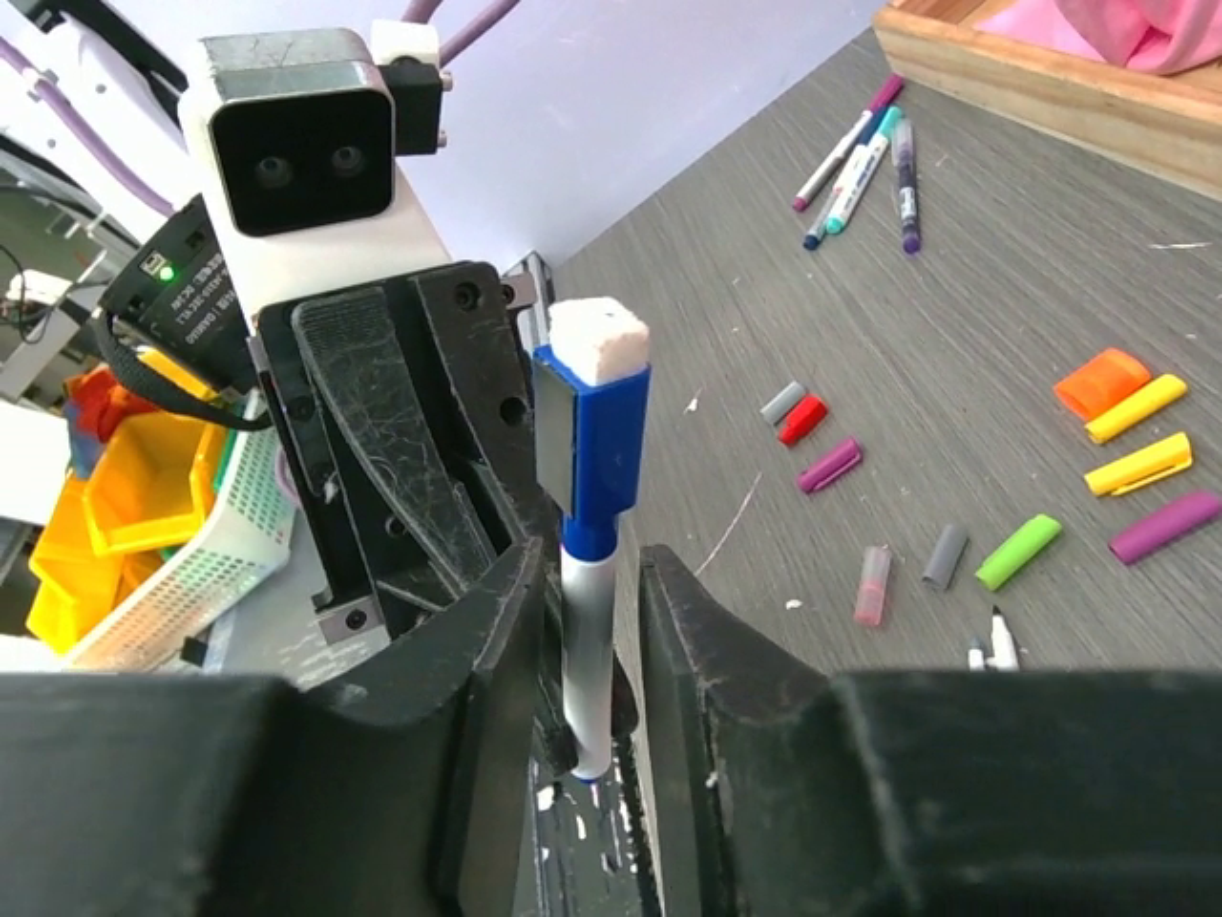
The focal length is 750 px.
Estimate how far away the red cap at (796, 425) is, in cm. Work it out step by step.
True span ≈ 3.5 cm
Opposite edges: (782, 443), (820, 399)
Apparent span = √((820 − 782)² + (443 − 399)²) = 58 px
Distance = focal length × true span / apparent span = 750 × 3.5 / 58 = 45.3 cm
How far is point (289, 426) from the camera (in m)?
0.192
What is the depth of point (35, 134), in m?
0.345
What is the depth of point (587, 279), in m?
0.756
